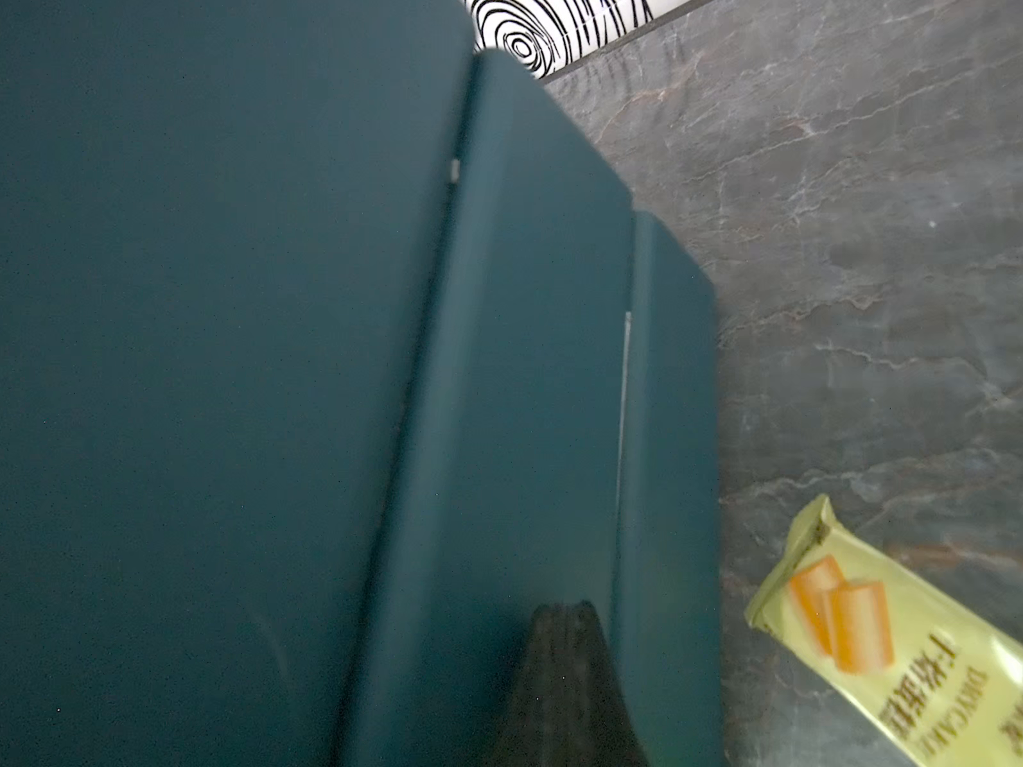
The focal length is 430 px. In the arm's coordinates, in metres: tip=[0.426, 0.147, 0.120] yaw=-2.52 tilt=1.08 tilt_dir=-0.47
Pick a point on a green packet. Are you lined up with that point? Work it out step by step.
Green packet: at (966, 698)
Going straight down, the gripper lands at: (565, 625)
Offset right in the picture ≈ 0.061 m
Offset up in the picture ≈ -0.018 m
Picture right, in the arm's axes = (cos(yaw), sin(yaw)) = (cos(-2.52), sin(-2.52)) = (-0.813, -0.582)
Picture up, in the arm's axes = (-sin(yaw), cos(yaw)) = (0.582, -0.813)
Move = offset right × picture right + offset up × picture up = 0.061 × (-0.813, -0.582) + (-0.018) × (0.582, -0.813) = (-0.060, -0.021) m
Target = tip + move = (0.426, 0.147) + (-0.060, -0.021) = (0.366, 0.126) m
Distance to move = √((-0.060)² + (-0.021)²) = 0.064 m
Lined up (within 0.02 m)? 0.064 ≥ 0.02, so no
